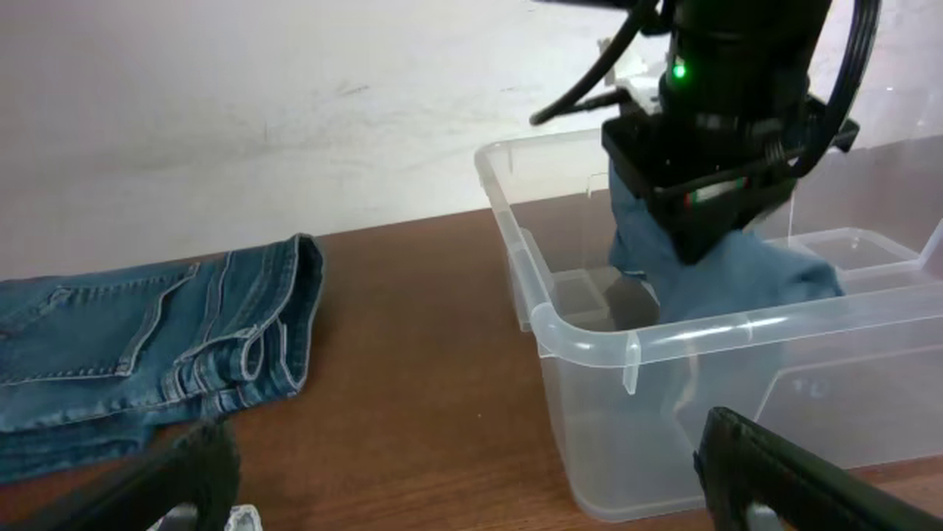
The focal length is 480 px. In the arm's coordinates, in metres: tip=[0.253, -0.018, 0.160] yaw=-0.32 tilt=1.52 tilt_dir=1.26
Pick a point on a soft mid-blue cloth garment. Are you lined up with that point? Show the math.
Soft mid-blue cloth garment: at (744, 273)
Going straight down, the gripper lands: below the picture
Offset right in the picture ≈ 0.134 m
Offset up in the picture ≈ 0.148 m
Picture right, in the arm's axes = (cos(yaw), sin(yaw)) = (cos(-0.32), sin(-0.32)) = (0.949, -0.315)
Picture up, in the arm's axes = (-sin(yaw), cos(yaw)) = (0.315, 0.949)
Move = offset right × picture right + offset up × picture up = 0.134 × (0.949, -0.315) + 0.148 × (0.315, 0.949) = (0.174, 0.098) m
New position = tip + move = (0.253, -0.018) + (0.174, 0.098) = (0.427, 0.080) m
Distance to move = √(0.174² + 0.098²) = 0.200 m
Lined up (within 0.02 m)? 0.200 ≥ 0.02, so no
